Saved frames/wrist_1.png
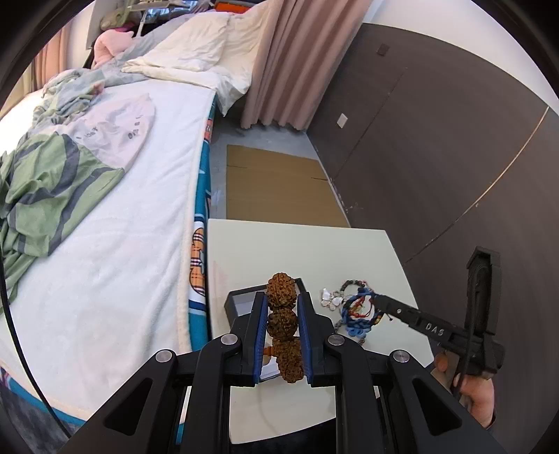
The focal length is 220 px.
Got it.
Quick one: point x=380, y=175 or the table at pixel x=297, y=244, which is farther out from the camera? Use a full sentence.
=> Of the two, the table at pixel x=297, y=244 and point x=380, y=175, the farther is point x=380, y=175.
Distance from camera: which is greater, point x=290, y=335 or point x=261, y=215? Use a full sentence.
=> Out of point x=290, y=335 and point x=261, y=215, the one further from the camera is point x=261, y=215.
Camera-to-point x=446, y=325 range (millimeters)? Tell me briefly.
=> From the lens, point x=446, y=325 is about 141 mm away.
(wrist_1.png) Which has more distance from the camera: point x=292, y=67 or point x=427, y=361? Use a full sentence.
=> Between point x=427, y=361 and point x=292, y=67, the object deeper in the scene is point x=292, y=67.
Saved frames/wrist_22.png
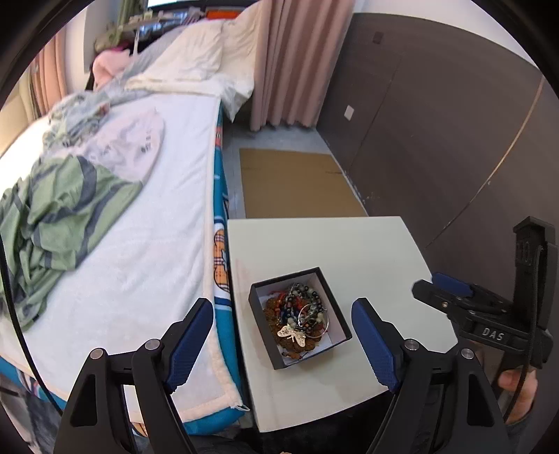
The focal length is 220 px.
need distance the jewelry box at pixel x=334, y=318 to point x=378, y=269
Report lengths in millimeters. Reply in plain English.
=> Straight-line distance, the jewelry box at pixel x=334, y=318 to point x=378, y=269: 179 mm.
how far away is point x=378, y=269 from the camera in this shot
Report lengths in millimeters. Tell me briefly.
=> The range from the camera to point x=378, y=269 is 404 mm.
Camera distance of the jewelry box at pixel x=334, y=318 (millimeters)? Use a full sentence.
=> Relative to the camera, the jewelry box at pixel x=334, y=318 sits at a depth of 285 mm.
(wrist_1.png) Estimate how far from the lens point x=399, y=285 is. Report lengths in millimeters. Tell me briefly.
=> The z-distance from the camera to point x=399, y=285 is 439 mm.
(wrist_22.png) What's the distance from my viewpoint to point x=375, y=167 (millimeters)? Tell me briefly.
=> Along the camera's viewing axis, point x=375, y=167 is 1080 mm out.
